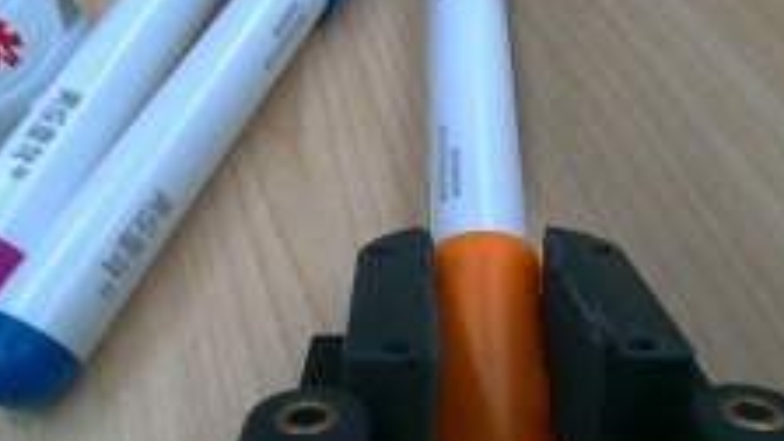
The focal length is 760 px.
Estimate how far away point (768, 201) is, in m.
0.13
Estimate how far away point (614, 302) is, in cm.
7.5
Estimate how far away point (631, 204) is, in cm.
13.0
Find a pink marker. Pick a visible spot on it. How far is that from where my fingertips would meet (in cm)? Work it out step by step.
Where the fingertips would meet: at (482, 283), depth ≈ 11.2 cm
Pink marker: at (138, 43), depth ≈ 13.0 cm
Ahead = object depth - fingertip depth = 13.0 - 11.2 = 1.8 cm
Right of the fingertips ≈ -5.7 cm
Down from the fingertips ≈ -4.0 cm
Straight-line distance = √(ahead² + right² + down²) = √(1.8² + (-5.7)² + (-4.0)²) = 7.2 cm
